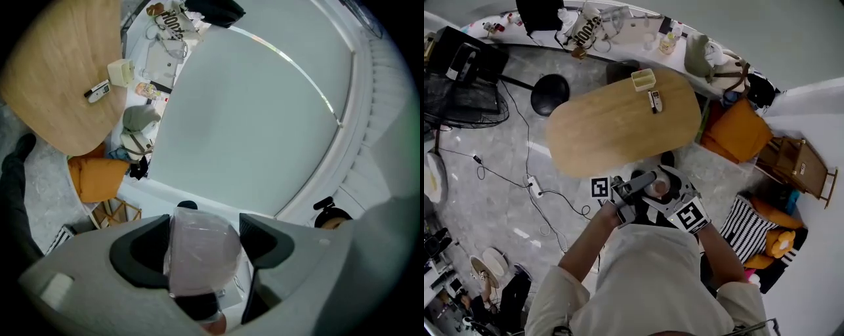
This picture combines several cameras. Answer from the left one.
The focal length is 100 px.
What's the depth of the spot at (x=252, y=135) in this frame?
~87.5cm
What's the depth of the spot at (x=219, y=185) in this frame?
~111.2cm
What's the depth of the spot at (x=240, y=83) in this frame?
~68.0cm
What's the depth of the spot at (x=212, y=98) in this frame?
~74.1cm
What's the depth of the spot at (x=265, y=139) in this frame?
~89.2cm
